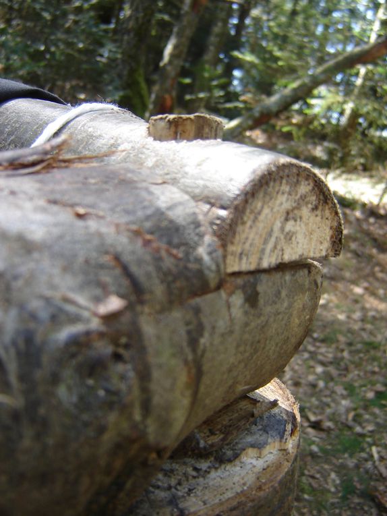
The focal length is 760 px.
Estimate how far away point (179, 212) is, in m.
0.515
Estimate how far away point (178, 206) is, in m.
0.519
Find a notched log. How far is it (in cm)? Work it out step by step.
Location: (232, 464)
Endpoints: (130, 515), (299, 425)
Size in the image = √((299 − 130)² + (515 − 425)²) = 191 px
Physical size ≈ 15.8 cm
Distance from the camera = focal length × physical size ÷ size in the image = 760 × 15.8 ÷ 191 = 62.9 cm
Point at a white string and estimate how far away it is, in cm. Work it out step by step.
Location: (69, 119)
Endpoints: (31, 145), (111, 104)
Size in the image = √((111 − 31)² + (145 − 104)²) = 90 px
Physical size ≈ 8.0 cm
Distance from the camera = focal length × physical size ÷ size in the image = 760 × 8.0 ÷ 90 = 67.6 cm
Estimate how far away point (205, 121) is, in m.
0.597
